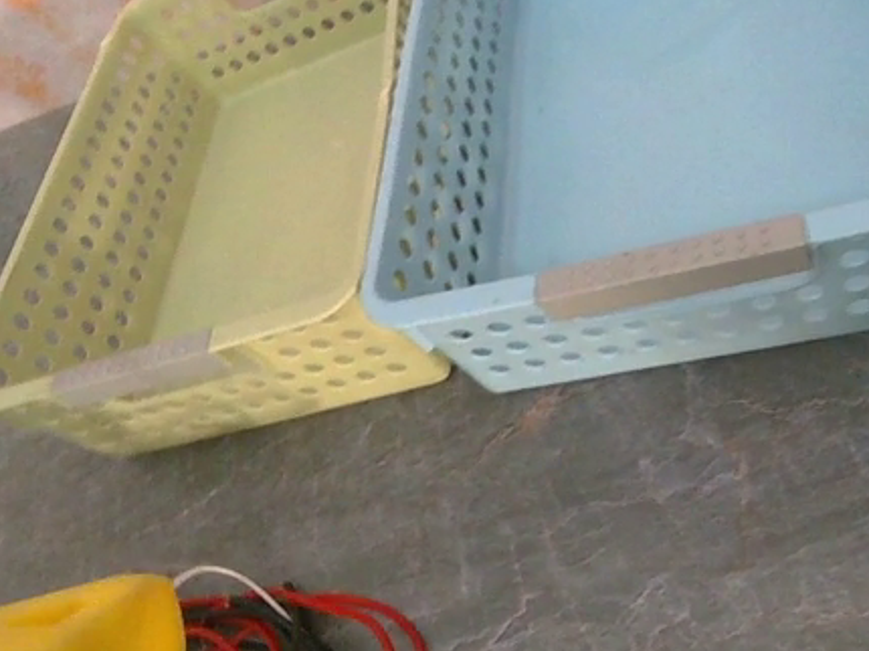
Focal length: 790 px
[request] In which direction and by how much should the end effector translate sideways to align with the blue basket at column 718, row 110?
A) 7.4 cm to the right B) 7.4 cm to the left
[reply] A
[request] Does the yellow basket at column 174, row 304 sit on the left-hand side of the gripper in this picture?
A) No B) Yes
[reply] B
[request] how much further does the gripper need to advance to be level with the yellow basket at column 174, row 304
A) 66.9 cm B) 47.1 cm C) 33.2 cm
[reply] C
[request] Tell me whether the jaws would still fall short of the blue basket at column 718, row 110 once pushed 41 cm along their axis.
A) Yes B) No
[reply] B
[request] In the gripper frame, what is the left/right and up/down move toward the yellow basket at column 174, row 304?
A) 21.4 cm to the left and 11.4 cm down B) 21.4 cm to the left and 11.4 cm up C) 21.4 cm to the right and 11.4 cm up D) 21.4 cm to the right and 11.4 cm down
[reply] A
